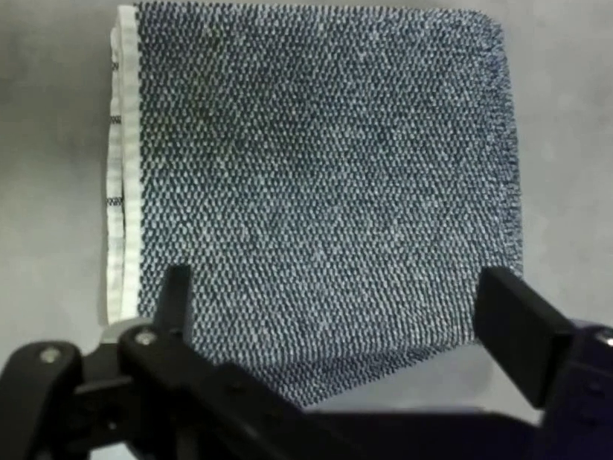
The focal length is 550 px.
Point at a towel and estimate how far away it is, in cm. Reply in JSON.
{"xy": [313, 176], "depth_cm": 26.6}
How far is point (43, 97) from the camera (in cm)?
25.5
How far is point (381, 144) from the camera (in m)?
0.277
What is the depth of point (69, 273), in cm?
26.2
